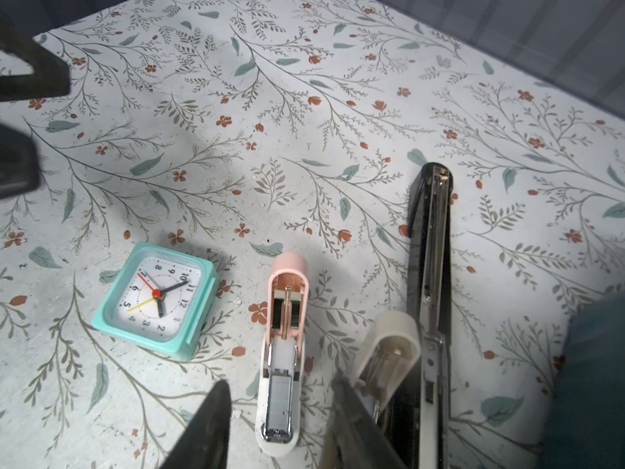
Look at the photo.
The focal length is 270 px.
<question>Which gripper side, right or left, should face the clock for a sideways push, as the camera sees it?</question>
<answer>left</answer>
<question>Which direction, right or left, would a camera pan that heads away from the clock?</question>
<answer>right</answer>
